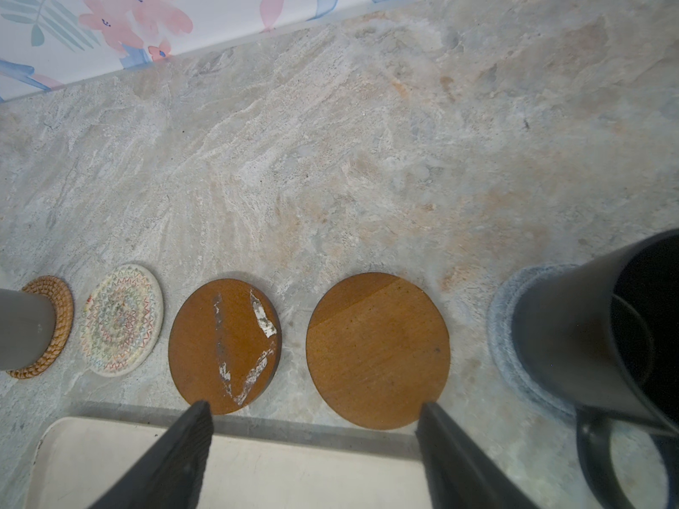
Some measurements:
[request] Is it point (130,34) or point (218,216) that's closer to the camera? Reply in plain English.
[reply] Going with point (218,216).
[request] Less than 70 cm from the camera: is that where point (219,127) is? Reply YES or NO.
[reply] YES
[request] need distance point (218,216) to point (130,34)
Reply in plain English.
[reply] I'd say 30.0 cm.
[request] Point (453,17) is further than point (347,320) by how much? Reply in plain English.
[reply] Around 6.8 cm, I think.
